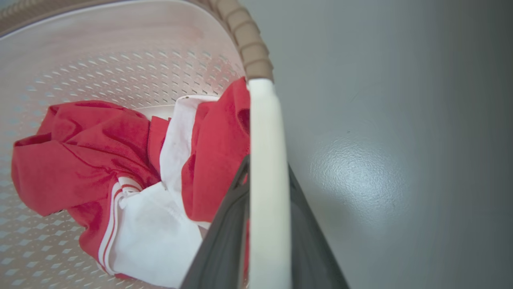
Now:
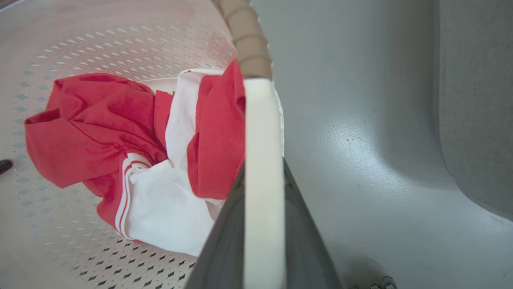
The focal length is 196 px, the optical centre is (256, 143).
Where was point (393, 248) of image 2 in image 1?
out of view
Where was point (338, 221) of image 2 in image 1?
out of view
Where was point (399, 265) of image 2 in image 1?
out of view
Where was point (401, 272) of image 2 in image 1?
out of view
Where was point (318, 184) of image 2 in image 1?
out of view
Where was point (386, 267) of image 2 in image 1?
out of view
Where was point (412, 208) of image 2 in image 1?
out of view
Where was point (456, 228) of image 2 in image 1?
out of view
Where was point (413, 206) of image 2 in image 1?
out of view
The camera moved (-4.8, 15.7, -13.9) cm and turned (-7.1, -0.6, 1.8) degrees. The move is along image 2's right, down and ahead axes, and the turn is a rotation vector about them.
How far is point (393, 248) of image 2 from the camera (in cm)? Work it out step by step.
In image 1: out of view, so can't triangulate
Depth by eye ≈ 31.6 cm
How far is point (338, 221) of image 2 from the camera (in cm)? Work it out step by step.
In image 1: out of view, so can't triangulate
Depth by eye ≈ 32.5 cm
